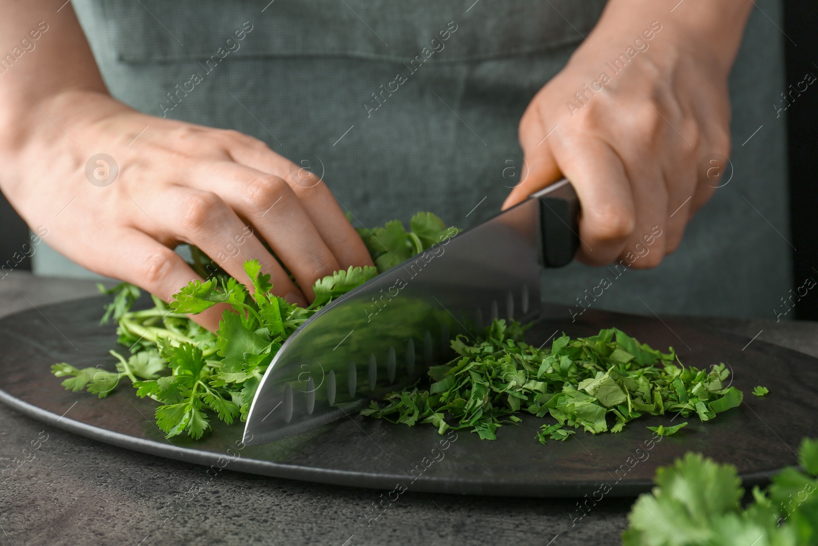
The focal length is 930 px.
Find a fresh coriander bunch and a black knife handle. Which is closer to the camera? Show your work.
Fresh coriander bunch: pixel (238, 341), depth ≈ 34.0 cm
Black knife handle: pixel (559, 223), depth ≈ 42.2 cm
Compare the depths: 34.0 < 42.2
Answer: fresh coriander bunch
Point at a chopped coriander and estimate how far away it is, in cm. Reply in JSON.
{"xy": [557, 385], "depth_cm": 34.6}
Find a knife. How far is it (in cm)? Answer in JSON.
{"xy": [413, 317], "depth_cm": 36.7}
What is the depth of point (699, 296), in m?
0.581
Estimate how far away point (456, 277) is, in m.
0.382
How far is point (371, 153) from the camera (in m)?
0.551
